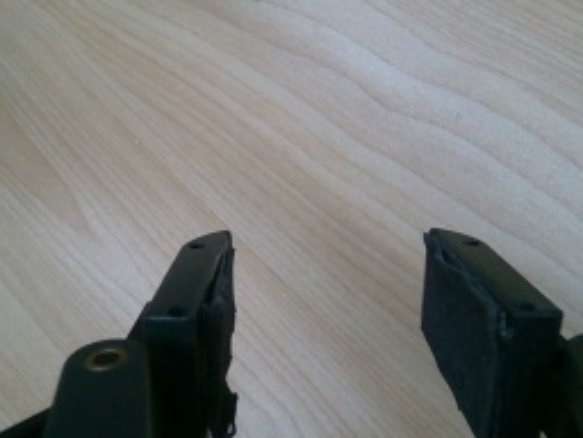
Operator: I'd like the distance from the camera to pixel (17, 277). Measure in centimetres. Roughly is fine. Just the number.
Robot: 19
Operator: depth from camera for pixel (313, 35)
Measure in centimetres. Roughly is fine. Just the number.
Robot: 19
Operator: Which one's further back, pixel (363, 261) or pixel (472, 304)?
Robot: pixel (363, 261)
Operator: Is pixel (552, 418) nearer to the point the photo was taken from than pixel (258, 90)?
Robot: yes
